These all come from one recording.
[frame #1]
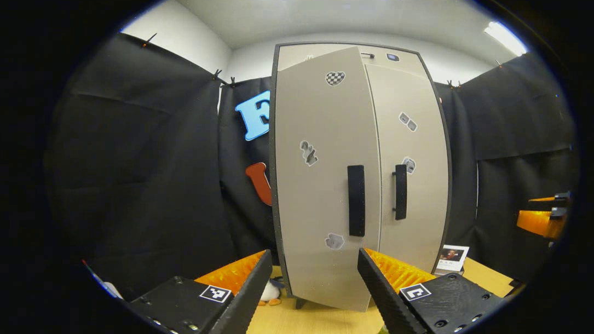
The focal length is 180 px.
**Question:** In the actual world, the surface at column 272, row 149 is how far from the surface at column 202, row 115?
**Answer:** 29.2 inches

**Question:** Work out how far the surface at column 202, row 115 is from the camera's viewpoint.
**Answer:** 35.4 inches

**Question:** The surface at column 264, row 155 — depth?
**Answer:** 41.8 inches

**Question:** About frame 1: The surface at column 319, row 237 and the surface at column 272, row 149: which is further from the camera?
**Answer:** the surface at column 272, row 149

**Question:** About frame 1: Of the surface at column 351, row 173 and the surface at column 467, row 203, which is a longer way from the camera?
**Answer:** the surface at column 467, row 203

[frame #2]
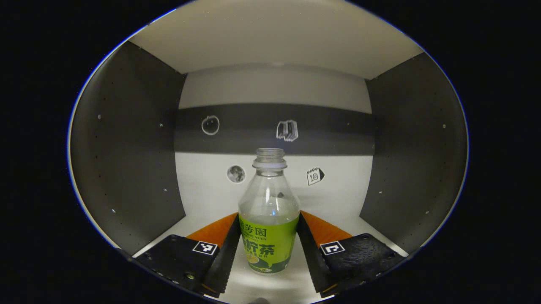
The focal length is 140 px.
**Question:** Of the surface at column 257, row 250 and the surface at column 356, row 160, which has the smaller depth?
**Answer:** the surface at column 257, row 250

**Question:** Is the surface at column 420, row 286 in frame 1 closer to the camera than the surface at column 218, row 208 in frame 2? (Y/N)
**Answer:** Y

